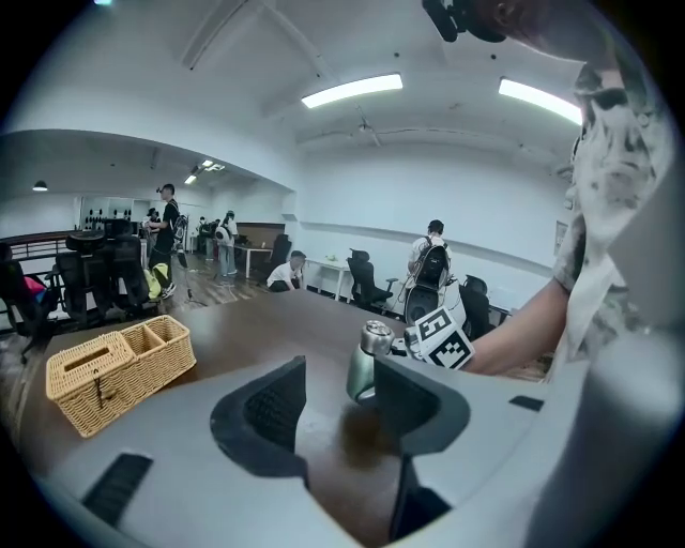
Checking: how far is the cup at column 367, row 362 from my camera right now? Round it. Write numbers in words. Answer: twenty-three centimetres
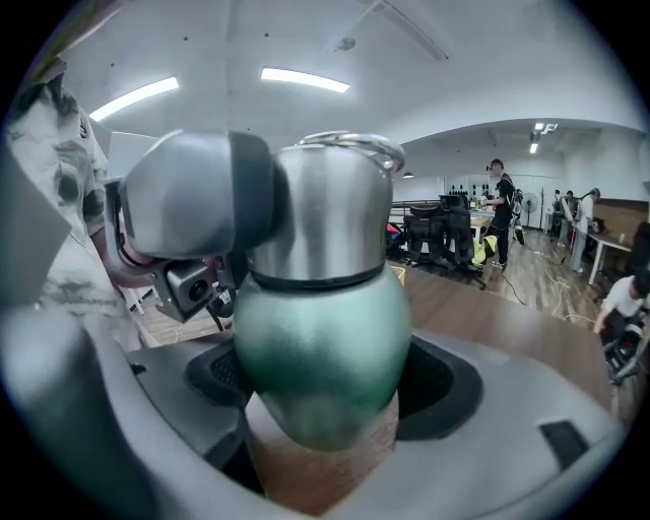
Checking: how far is the surface at column 425, row 220 from my camera right now? Round it. Write numbers in words. Answer: one hundred fifty-five centimetres
